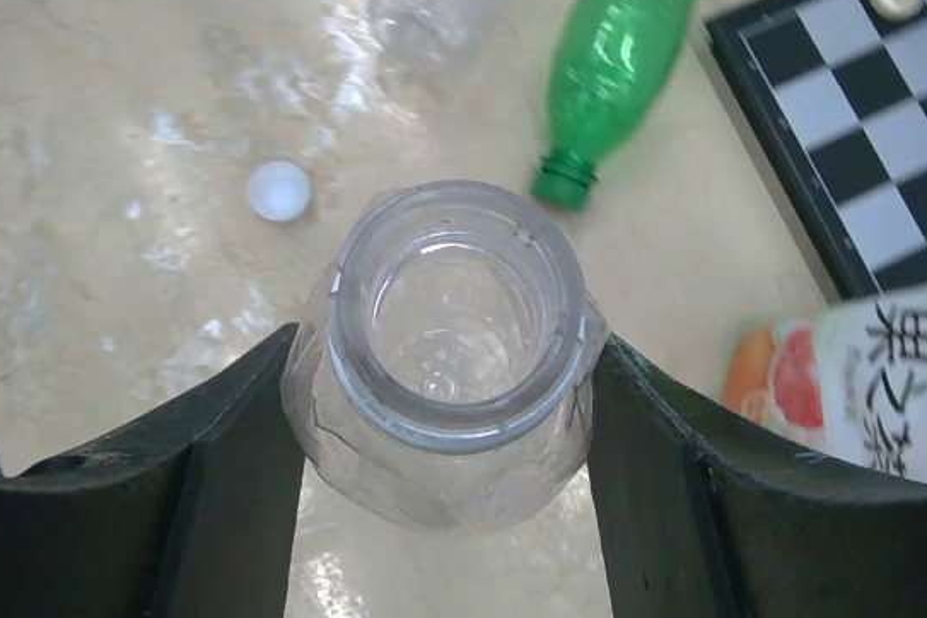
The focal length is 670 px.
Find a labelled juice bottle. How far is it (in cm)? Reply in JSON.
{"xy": [623, 31], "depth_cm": 32.3}
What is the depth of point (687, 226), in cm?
36.5
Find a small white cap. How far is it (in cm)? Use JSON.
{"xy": [279, 188], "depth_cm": 34.5}
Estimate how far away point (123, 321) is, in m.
0.345
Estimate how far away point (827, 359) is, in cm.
26.3
